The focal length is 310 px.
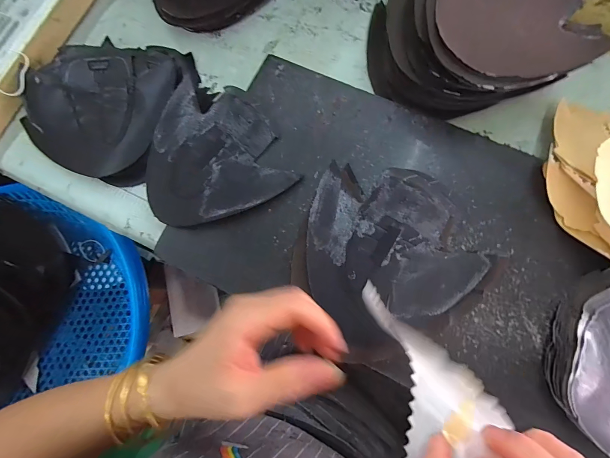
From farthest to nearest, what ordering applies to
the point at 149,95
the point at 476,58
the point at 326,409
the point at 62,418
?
the point at 149,95 → the point at 326,409 → the point at 476,58 → the point at 62,418

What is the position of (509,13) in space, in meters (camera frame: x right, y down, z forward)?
(0.222, -0.233, 0.338)

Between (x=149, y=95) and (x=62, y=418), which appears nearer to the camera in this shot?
(x=62, y=418)

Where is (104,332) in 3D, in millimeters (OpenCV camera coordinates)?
(-408, 211, 635)

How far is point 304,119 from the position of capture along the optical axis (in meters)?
0.392

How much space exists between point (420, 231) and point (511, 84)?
175 mm

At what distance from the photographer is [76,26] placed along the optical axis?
1.553ft

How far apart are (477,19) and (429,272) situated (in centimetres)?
27.4

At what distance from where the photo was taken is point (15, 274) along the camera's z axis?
0.582m

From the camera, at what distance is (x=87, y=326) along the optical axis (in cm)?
63.9

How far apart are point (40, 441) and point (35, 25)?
51.3 centimetres

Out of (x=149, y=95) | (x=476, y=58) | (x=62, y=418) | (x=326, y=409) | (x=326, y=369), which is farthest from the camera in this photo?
(x=149, y=95)

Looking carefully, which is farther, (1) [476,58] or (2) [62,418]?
(1) [476,58]

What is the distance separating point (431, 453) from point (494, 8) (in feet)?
1.376

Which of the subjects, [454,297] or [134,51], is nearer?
[454,297]

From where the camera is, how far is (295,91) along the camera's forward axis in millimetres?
401

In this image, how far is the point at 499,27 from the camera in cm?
33.4

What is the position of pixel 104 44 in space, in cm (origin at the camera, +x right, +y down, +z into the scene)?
(-28.6, -26.3, 44.7)

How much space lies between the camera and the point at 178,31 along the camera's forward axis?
0.463 metres

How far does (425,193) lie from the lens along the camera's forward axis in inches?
13.55

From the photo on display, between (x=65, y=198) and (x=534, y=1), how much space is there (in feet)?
2.018

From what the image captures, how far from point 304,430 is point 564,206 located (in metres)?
0.375

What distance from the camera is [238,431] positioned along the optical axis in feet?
0.903
